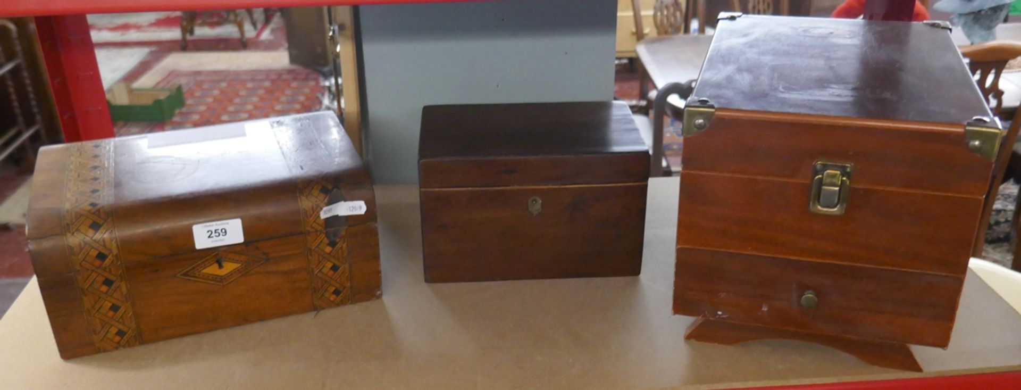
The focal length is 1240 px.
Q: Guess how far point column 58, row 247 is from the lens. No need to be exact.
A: Approx. 38 in
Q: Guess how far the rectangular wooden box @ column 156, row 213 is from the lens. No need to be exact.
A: Approx. 39 in
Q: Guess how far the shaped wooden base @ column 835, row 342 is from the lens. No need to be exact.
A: Approx. 40 in
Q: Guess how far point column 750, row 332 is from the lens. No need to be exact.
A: Approx. 40 in
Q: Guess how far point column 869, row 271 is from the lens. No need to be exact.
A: Approx. 37 in
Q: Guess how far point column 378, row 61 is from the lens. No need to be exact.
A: Approx. 50 in
